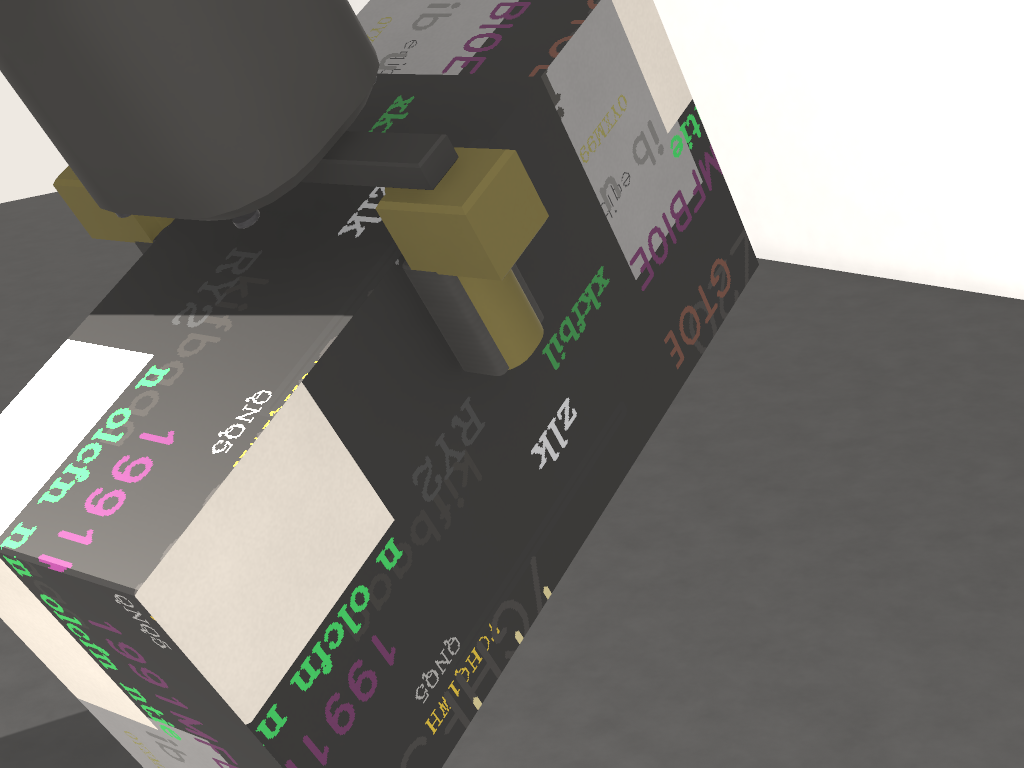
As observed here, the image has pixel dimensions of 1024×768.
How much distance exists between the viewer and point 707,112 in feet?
11.745

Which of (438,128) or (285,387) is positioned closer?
(285,387)

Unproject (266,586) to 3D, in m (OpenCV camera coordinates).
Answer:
(-0.043, 0.035, 0.292)

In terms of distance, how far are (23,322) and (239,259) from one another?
12.055 ft

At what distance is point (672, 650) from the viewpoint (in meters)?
2.050

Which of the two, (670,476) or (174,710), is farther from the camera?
(670,476)

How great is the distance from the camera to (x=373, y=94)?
0.355 m

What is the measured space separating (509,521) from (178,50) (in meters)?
0.120

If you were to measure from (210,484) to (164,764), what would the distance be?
0.309 ft

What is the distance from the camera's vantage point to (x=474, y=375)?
0.329m

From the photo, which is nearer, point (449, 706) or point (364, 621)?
point (364, 621)

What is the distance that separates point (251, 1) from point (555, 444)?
117 millimetres

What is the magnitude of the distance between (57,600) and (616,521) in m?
2.144

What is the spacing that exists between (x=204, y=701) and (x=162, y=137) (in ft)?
0.323

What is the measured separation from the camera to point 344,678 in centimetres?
31.1

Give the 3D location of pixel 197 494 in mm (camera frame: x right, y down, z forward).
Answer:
(-53, 18, 282)

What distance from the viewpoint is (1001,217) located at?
10.191ft

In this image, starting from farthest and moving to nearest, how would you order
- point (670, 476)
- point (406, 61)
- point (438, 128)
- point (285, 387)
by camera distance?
point (670, 476)
point (406, 61)
point (438, 128)
point (285, 387)

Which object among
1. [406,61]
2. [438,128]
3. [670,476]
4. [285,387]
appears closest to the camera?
[285,387]

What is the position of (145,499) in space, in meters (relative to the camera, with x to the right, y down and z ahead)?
(-0.062, 0.020, 0.286)

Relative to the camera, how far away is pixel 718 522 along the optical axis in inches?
93.60

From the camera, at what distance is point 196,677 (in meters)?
0.288

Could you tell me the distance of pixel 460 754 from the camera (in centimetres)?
188.7
